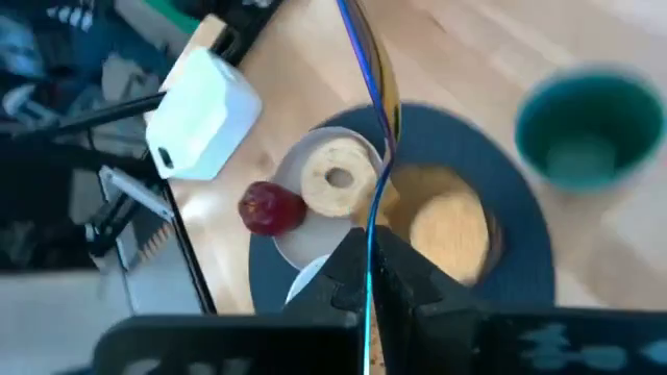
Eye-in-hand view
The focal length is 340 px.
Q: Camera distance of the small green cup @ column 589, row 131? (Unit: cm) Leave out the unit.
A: 28.5
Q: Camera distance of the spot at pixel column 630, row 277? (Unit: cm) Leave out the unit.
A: 26.5
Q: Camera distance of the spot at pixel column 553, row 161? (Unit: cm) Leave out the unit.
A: 30.1
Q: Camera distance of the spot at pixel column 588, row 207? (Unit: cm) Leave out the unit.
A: 28.7
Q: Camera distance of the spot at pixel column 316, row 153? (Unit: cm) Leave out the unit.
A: 44.3
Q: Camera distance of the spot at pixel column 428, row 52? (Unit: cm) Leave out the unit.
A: 39.6
